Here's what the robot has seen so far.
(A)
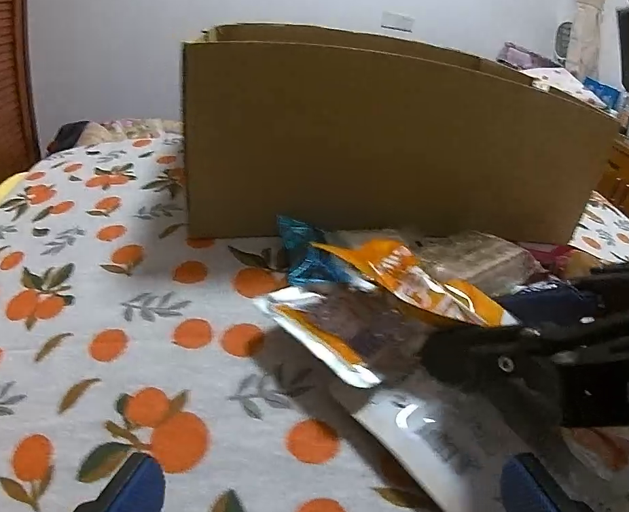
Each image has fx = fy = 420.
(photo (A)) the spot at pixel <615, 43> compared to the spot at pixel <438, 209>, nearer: the spot at pixel <438, 209>
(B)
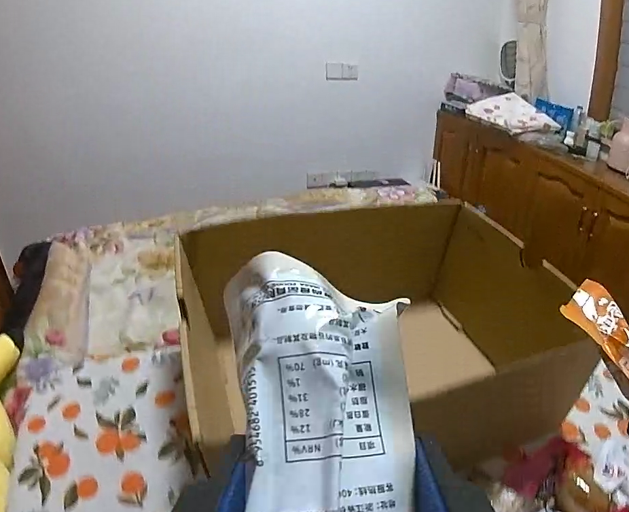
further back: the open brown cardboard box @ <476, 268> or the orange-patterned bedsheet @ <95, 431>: the open brown cardboard box
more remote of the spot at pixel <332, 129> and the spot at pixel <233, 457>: the spot at pixel <332, 129>
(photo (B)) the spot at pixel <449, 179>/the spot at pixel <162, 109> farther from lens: the spot at pixel <449, 179>
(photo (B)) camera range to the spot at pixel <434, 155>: 93.1 inches
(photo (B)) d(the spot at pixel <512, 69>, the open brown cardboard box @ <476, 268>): 85.5 inches
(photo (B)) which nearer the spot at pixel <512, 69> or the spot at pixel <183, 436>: the spot at pixel <183, 436>
